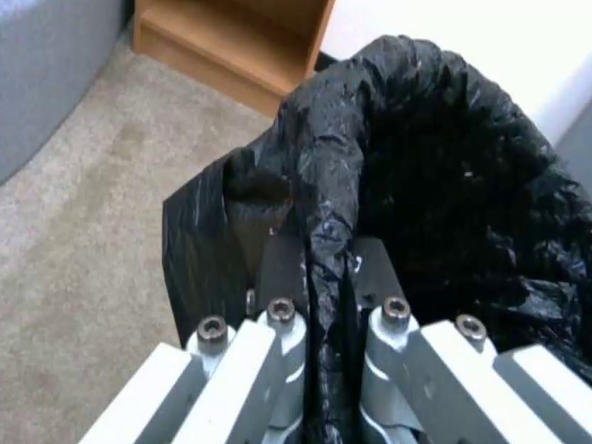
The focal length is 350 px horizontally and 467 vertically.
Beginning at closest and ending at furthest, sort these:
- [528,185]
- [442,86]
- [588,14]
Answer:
[442,86], [528,185], [588,14]

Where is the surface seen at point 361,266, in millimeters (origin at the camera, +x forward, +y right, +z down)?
(92, 17, 9)

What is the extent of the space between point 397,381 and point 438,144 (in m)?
0.136

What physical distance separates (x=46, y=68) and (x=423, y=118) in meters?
0.555

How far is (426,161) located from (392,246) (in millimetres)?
49

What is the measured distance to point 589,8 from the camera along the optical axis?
93.9 cm

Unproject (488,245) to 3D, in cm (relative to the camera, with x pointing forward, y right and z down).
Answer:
(22.4, 12.3, 1.2)

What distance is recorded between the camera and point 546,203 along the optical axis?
0.204 meters

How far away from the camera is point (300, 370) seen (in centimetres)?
7.9

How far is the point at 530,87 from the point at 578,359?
1.057 meters

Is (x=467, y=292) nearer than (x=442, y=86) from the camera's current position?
No

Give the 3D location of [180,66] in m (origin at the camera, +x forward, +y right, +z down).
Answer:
(0.787, -0.266, -0.267)

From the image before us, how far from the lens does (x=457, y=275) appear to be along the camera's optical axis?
23.3cm

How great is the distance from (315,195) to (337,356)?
0.117ft

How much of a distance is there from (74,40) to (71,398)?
428 mm

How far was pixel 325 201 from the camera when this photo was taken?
0.332 ft

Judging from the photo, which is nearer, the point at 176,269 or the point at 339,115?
the point at 339,115

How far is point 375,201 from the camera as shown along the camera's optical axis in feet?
0.647

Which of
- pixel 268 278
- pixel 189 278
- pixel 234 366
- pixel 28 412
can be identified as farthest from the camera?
pixel 28 412

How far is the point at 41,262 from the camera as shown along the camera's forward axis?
43.3 centimetres

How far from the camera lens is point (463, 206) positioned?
0.214 metres

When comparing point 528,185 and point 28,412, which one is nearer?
point 528,185

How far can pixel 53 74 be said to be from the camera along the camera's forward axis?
516 millimetres
